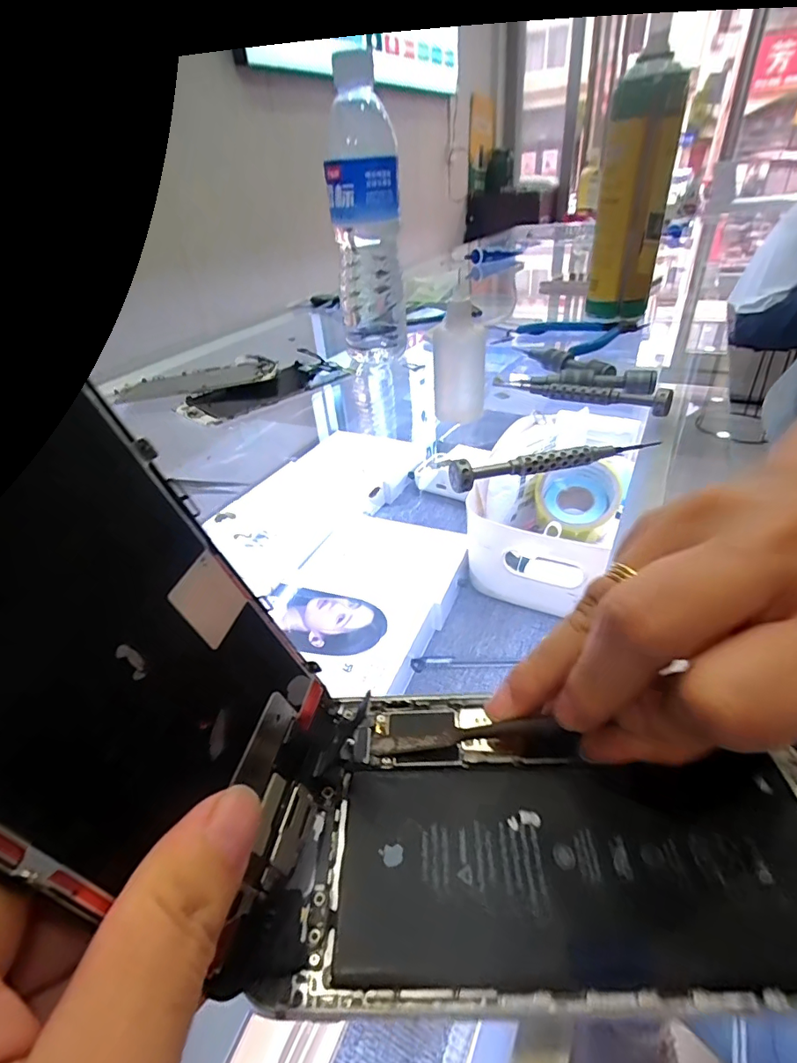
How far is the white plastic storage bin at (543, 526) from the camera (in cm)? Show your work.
Endpoints: (586, 408), (535, 611)
True size ≈ 26.3 cm
Size in pixels = √((586 - 535)² + (611 - 408)²) = 209 px
Focal length ≈ 500 px
Depth = focal length · true size / size in pixels = 500 · 26.3 / 209 = 62.9 cm
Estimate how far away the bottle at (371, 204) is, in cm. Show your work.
Endpoints: (355, 48), (371, 359)
True size ≈ 27.6 cm
Size in pixels = √((371 - 355)² + (359 - 48)²) = 311 px
Depth = focal length · true size / size in pixels = 500 · 27.6 / 311 = 44.4 cm
